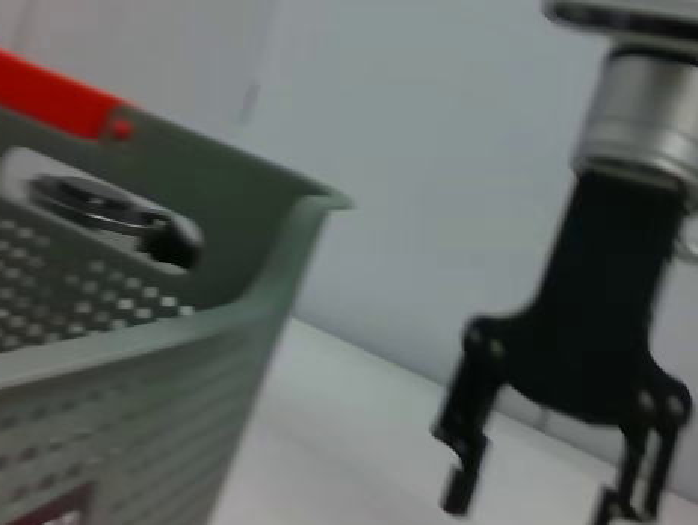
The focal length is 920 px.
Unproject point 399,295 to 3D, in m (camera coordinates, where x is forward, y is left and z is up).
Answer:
(0.912, -0.050, -0.033)

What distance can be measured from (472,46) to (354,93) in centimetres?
12.4

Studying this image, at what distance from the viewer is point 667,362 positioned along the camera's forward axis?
2.763ft

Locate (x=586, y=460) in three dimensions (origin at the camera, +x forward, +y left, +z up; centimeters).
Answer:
(83.1, -21.1, -17.5)

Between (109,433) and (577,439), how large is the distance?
689mm

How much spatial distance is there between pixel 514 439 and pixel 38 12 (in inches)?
20.34

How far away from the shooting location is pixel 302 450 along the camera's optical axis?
621 mm

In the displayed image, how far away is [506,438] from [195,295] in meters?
0.480

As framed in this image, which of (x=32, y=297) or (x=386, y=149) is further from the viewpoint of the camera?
(x=386, y=149)

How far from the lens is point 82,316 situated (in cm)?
41.9

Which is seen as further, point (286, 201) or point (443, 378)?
point (443, 378)

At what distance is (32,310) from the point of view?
0.427 metres

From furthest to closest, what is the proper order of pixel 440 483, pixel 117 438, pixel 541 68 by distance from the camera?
pixel 541 68 > pixel 440 483 > pixel 117 438

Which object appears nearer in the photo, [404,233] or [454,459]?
[454,459]

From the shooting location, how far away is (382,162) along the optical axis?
2.989 ft

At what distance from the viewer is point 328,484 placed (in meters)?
0.583

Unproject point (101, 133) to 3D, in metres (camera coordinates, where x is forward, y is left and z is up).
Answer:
(0.415, 0.112, 0.058)

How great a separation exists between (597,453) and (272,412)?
34.6 centimetres

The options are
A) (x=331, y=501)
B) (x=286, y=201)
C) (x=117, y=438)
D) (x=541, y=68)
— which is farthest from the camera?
(x=541, y=68)

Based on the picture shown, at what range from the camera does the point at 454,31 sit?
0.879m

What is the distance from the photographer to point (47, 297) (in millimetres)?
424

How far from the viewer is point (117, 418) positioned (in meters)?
0.241

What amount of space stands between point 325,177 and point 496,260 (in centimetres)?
19.1
